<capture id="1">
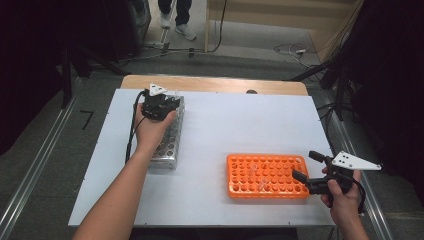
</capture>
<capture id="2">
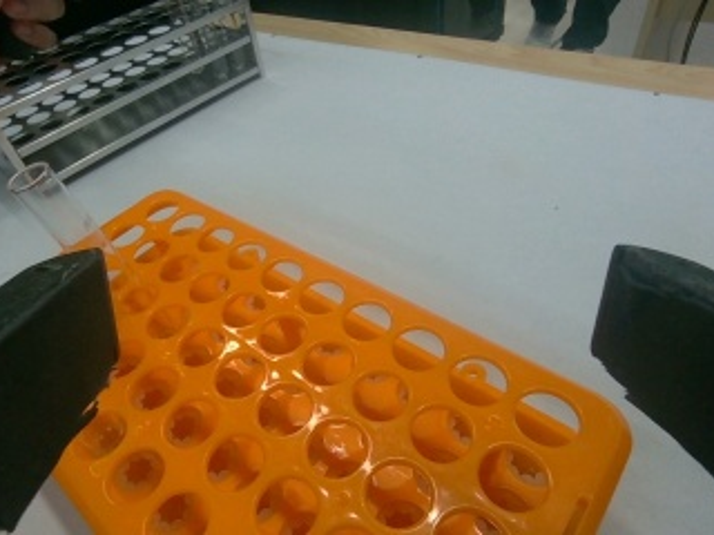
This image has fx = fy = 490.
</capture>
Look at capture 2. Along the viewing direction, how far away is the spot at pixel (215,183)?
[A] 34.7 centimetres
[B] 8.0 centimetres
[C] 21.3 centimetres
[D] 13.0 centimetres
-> [A]
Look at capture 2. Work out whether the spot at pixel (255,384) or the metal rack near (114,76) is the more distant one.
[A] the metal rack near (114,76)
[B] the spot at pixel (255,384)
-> [A]
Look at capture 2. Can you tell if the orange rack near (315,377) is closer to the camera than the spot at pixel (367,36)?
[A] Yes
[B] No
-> [A]
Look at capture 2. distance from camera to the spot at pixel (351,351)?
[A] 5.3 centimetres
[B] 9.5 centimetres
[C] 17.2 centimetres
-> [C]
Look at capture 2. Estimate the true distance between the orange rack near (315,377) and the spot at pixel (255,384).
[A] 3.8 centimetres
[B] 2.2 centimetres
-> [B]
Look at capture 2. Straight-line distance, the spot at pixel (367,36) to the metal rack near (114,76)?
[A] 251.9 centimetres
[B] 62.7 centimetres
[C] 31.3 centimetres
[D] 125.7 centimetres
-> [C]
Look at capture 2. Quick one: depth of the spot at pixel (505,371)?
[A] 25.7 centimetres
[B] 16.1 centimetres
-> [B]
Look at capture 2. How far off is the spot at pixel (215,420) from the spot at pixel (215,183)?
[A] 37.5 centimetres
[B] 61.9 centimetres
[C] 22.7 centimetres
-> [C]
